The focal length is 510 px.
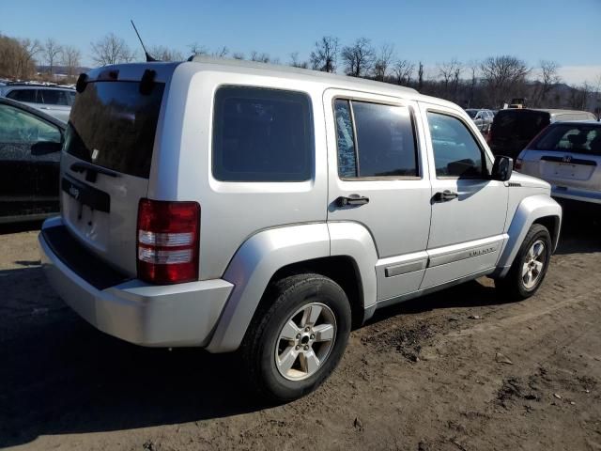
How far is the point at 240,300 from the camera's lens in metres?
2.64

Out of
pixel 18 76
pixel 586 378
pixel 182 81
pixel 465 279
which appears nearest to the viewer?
pixel 182 81

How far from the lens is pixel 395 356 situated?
3742 millimetres

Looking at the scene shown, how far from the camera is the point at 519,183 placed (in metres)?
4.57

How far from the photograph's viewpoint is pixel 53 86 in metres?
14.5

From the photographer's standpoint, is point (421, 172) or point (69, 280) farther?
point (421, 172)

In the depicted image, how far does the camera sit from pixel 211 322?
2629 mm

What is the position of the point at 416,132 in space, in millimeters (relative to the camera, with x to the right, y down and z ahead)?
(825, -664, 3637)

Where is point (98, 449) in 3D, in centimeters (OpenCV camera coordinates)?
(-104, 115, 262)

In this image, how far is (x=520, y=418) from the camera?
306 cm

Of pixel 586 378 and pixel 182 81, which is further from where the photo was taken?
pixel 586 378

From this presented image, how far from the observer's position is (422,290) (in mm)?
3881

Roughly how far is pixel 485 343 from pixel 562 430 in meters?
1.11

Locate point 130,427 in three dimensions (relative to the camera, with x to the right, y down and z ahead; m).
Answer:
(-0.93, 1.10, 2.79)

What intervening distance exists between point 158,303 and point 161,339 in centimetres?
21

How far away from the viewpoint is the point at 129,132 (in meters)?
2.72

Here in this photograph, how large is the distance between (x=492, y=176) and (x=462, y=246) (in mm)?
651

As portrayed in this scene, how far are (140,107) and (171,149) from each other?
405 millimetres

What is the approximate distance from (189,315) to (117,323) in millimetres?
355

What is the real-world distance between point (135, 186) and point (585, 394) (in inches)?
122

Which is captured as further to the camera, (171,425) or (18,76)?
(18,76)

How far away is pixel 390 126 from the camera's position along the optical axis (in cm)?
350

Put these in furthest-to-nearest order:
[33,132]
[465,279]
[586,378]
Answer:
[33,132] → [465,279] → [586,378]
